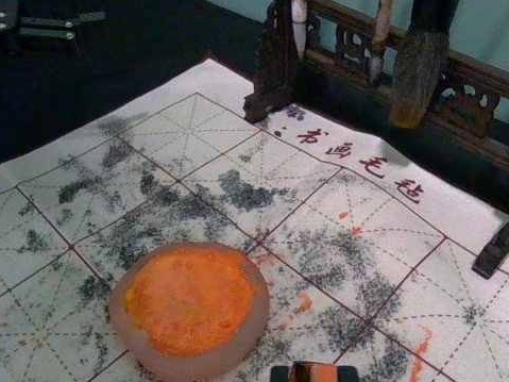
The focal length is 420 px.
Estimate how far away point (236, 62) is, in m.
0.476
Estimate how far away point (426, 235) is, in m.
0.304
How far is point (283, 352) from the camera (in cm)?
25.7
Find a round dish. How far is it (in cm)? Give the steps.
Location: (176, 369)
Edge pixels: (137, 357), (248, 259)
Size in the image = √((248 − 137)² + (357 − 259)²) = 148 px
Physical size ≈ 9.0 cm
Distance from the camera = focal length × physical size ÷ size in the image = 420 × 9.0 ÷ 148 = 25.5 cm
